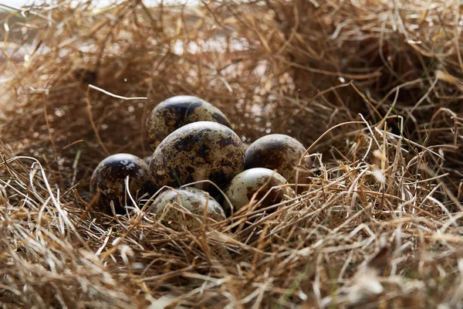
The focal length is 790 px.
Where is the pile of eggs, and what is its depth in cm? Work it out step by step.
Location: (201, 167)
Opposite edges: (93, 173), (309, 162)
Size in pixels = sqrt((309 - 93)^2 + (173 - 162)^2) = 216 px
Actual size ≈ 7.5 cm
Distance from the camera = focal length * actual size / size in pixels = 790 * 7.5 / 216 = 27.4 cm
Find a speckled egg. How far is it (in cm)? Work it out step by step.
Location: (197, 156)
Opposite edges: (150, 166), (242, 147)
Size in pixels = sqrt((242 - 150)^2 + (166 - 147)^2) = 94 px
Actual size ≈ 3.2 cm
Distance from the camera = focal length * actual size / size in pixels = 790 * 3.2 / 94 = 26.9 cm
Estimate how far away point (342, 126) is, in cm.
33.5
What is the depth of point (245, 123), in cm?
34.8
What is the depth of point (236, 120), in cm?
35.4
